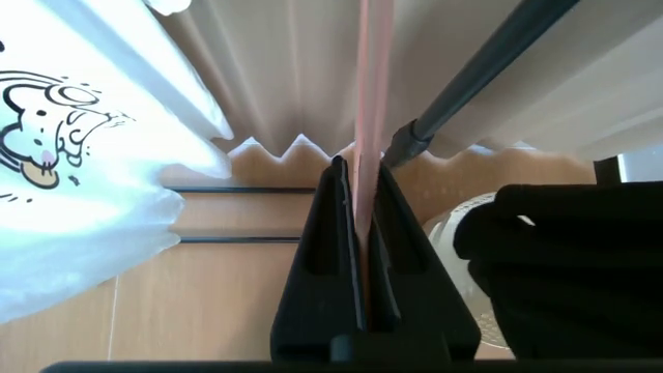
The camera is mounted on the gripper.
Input: does the camera sit more than 40 inches from the spot at pixel [67, 268]
Output: No
Input: What depth does the camera see the spot at pixel [153, 299] at in inches? Digits only.
Output: 42.3
Input: How far does the spot at pixel [282, 226] lie from the point of view of this shot in inches? Digits only.
Output: 44.9
Input: How far is the spot at pixel [317, 118] from me, looking through this camera in inches? Digits only.
Output: 36.6
Input: Checking: how far is the spot at pixel [409, 35] from my camera right now in inches? Digits only.
Output: 22.1
